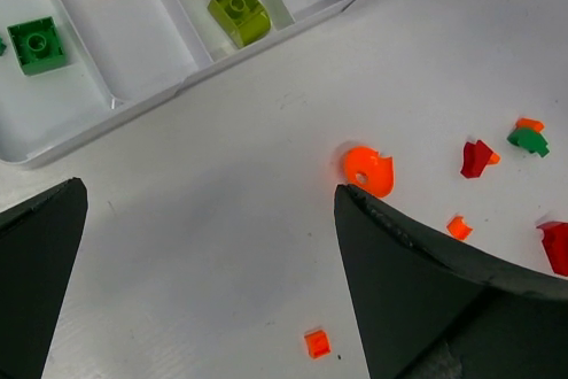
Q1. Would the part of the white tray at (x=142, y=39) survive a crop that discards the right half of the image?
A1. Yes

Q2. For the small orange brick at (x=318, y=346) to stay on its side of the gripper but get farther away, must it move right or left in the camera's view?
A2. Right

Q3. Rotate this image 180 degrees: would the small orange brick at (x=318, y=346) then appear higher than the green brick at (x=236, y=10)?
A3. Yes

